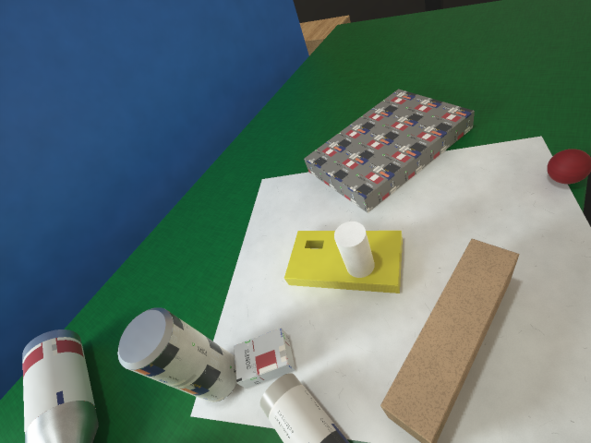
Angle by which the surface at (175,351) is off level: 90°
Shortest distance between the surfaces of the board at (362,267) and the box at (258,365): 6.3 cm
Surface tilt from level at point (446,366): 0°
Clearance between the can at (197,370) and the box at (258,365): 0.4 cm
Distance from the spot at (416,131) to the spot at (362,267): 24.6 cm
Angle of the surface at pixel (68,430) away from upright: 36°
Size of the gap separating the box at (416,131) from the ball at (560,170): 12.3 cm
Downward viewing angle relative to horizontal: 46°
